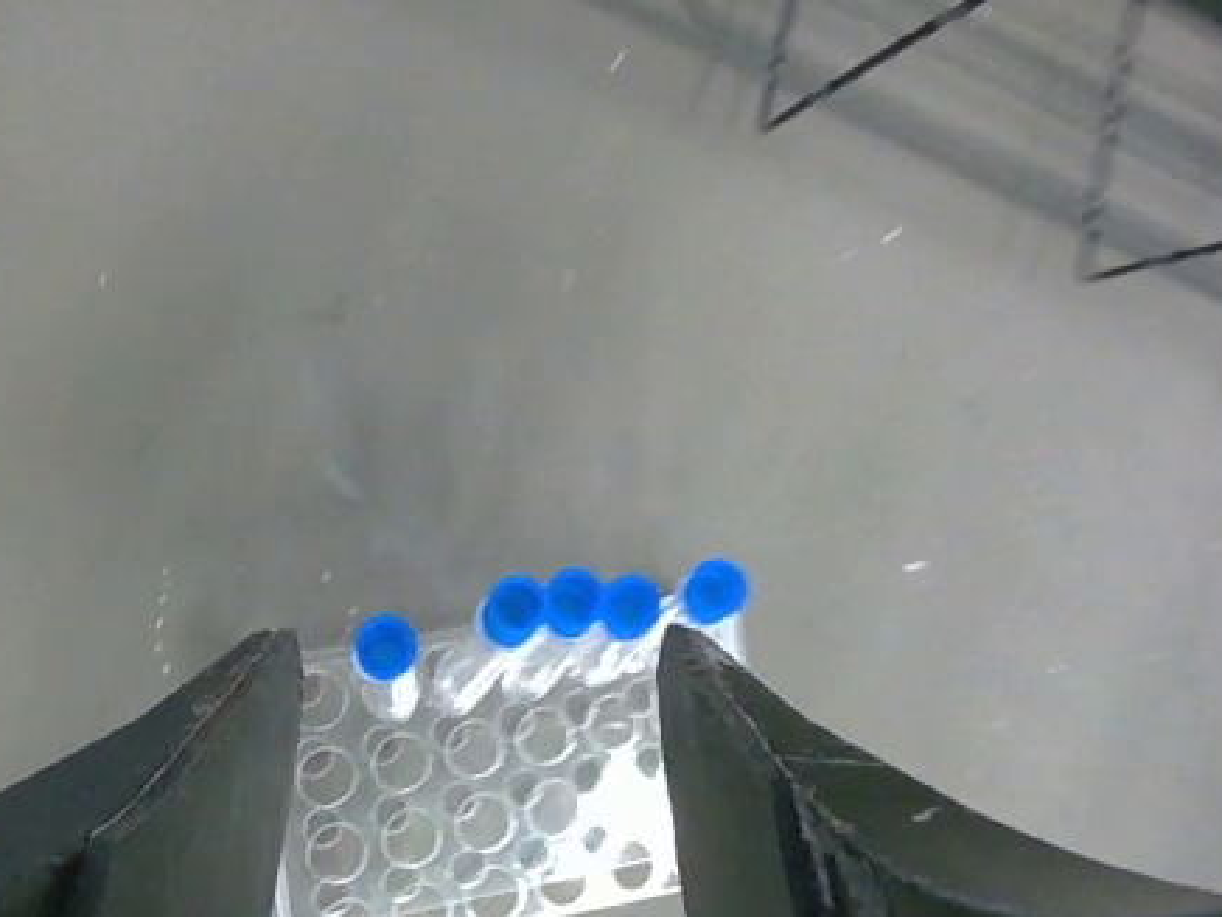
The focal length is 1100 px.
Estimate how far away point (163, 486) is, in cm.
29.2
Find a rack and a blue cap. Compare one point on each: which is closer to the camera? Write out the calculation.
Rack: pixel (1172, 68), depth: about 37.8 cm
Blue cap: pixel (514, 612), depth: about 23.4 cm
Compare the depths: 23.4 < 37.8
Closer: blue cap
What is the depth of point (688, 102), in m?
0.334
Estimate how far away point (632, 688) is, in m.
0.321
